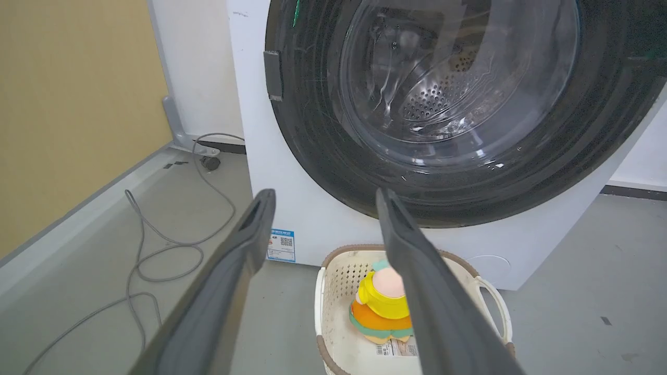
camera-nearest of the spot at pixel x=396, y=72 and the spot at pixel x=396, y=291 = The spot at pixel x=396, y=72
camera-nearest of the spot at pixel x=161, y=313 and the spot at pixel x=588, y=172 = The spot at pixel x=588, y=172
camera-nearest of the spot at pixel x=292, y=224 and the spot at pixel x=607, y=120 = The spot at pixel x=607, y=120
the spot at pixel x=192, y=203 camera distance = 84.9 cm
